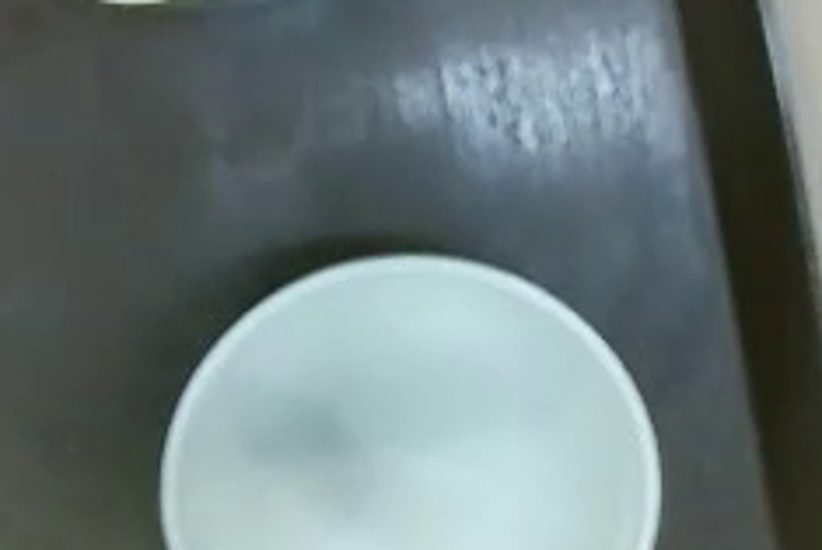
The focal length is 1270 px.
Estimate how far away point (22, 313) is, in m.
0.33
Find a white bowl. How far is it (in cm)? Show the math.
Position in the image: (411, 488)
Opposite edges: (162, 490), (659, 490)
Span in the image = 659 - 162 = 497 px
Physical span ≈ 13.4 cm
Distance = focal length · physical span / span in the image = 1270 · 13.4 / 497 = 34.2 cm
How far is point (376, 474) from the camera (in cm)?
34.5
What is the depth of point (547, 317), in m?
0.33
